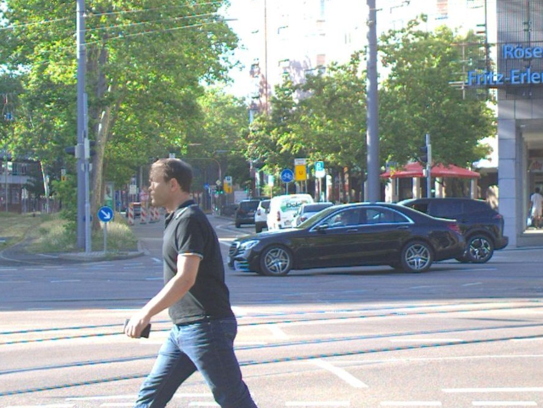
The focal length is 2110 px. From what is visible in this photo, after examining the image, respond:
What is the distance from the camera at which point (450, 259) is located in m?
45.1

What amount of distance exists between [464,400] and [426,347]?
19.2 ft

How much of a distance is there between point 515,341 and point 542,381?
5280 mm

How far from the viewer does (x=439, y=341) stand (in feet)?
75.6

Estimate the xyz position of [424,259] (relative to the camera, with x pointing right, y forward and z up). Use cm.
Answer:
(326, 4500, -117)

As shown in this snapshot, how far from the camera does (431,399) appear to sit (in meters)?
16.5

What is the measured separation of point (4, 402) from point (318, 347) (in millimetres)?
6024

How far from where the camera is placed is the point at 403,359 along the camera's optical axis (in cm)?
2059

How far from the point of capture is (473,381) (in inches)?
709

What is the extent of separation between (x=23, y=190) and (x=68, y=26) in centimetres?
681

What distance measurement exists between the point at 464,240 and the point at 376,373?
2674cm

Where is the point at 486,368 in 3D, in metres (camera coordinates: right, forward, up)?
(1.96, 19.17, -1.48)

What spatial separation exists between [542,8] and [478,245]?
2081 cm

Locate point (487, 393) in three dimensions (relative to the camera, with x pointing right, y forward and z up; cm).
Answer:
(173, 1692, -151)

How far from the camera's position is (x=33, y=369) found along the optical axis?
20004 millimetres

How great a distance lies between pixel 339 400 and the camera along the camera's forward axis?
16498 mm

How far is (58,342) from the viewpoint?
76.8 feet

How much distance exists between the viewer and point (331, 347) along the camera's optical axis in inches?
876
